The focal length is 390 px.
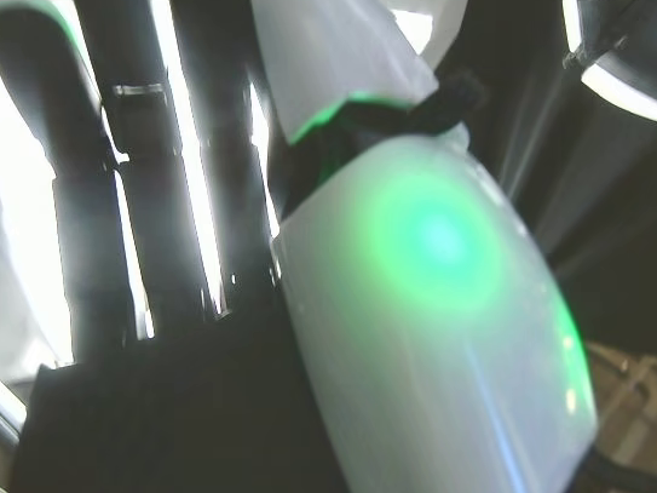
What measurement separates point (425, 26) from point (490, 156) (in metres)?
0.34

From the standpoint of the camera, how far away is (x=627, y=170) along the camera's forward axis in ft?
2.38

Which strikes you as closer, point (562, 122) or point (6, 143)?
point (6, 143)

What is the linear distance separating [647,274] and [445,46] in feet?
2.15

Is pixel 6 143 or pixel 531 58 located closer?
pixel 6 143

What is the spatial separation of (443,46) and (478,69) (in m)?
0.14

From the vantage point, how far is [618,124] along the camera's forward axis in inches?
27.44

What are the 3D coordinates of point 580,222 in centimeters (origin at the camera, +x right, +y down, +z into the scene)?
(52.8, -5.1, 79.1)

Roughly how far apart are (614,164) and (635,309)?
1.135ft

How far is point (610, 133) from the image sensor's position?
0.71 meters

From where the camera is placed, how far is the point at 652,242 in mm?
763

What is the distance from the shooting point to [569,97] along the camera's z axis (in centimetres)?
69.6

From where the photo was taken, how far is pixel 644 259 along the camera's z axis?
0.78 metres

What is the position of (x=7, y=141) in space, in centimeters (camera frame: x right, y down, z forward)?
(-28.0, -9.2, 32.6)

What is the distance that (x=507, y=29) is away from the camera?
25.30 inches

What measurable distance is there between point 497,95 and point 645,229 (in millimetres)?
416

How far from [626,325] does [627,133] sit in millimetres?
439

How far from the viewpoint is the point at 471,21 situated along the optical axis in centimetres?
59.3

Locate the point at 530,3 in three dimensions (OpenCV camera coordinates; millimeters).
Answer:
(329, -397, 612)

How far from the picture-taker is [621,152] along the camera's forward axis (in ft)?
2.34
